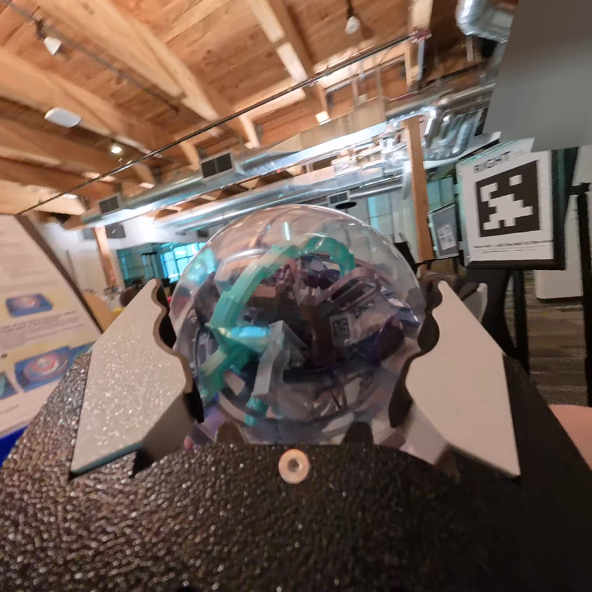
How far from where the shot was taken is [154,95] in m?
3.208

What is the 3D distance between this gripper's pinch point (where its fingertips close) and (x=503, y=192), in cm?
73.2

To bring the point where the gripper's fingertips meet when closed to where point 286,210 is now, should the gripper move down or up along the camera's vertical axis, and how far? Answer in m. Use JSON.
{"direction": "up", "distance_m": 0.036}

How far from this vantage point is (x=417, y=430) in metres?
0.065

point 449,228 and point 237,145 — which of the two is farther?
point 237,145

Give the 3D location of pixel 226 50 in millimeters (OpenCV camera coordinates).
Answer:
(-778, -2734, 2765)

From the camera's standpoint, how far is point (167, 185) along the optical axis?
452.5cm

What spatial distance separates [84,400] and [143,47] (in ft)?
11.808

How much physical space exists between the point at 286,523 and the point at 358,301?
10.5cm

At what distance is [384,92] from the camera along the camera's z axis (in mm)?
3571

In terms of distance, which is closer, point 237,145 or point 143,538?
point 143,538

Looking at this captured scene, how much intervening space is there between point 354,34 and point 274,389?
161.57 inches

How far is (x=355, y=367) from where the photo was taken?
0.428 ft

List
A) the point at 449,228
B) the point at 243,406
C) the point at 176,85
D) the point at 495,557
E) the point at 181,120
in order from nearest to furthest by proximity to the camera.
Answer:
1. the point at 495,557
2. the point at 243,406
3. the point at 449,228
4. the point at 176,85
5. the point at 181,120

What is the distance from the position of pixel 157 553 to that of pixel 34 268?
2.244 feet

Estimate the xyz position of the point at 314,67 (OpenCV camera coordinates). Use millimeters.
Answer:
(247, -2980, 3233)

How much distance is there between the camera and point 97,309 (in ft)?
1.772

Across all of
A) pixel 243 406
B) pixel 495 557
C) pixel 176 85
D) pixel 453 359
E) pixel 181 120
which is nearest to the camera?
pixel 495 557

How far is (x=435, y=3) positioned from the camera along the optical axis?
2579 mm

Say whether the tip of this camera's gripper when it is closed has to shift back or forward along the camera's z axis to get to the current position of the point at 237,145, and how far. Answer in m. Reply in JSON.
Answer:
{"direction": "forward", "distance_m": 4.422}

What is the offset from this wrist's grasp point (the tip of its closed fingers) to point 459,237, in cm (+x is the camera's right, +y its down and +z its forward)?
(49.5, -16.2, 59.9)

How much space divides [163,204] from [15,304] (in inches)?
210.93

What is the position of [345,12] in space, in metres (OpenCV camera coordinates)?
(0.507, -2.906, 2.546)

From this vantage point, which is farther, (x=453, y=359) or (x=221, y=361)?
(x=221, y=361)

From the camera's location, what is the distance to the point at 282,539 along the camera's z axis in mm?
41

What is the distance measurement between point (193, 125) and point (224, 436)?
5113 millimetres

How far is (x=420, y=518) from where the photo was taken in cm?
4.3
